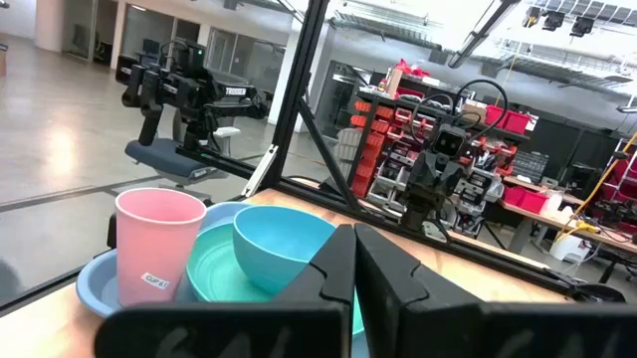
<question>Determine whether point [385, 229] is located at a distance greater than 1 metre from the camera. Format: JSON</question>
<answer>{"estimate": false}</answer>
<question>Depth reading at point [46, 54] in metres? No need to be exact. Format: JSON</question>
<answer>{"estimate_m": 4.6}</answer>
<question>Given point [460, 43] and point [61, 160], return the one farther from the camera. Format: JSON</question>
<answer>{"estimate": "point [460, 43]"}</answer>
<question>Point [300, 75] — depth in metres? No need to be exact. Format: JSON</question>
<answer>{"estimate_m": 0.7}</answer>
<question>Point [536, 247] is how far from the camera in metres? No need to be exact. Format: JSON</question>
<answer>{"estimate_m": 3.7}</answer>
